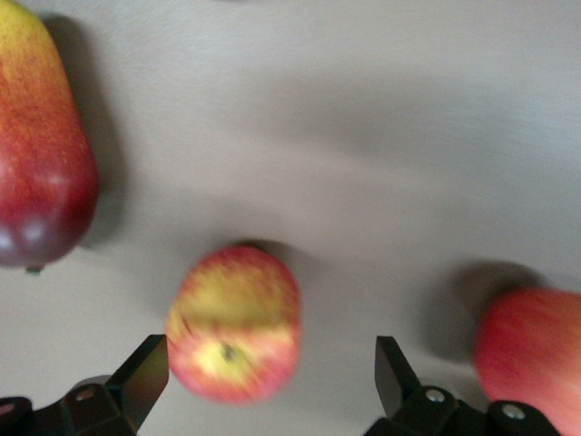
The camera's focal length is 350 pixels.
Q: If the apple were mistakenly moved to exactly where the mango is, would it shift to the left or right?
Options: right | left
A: left
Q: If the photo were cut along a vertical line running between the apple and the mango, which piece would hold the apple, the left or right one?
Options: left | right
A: right
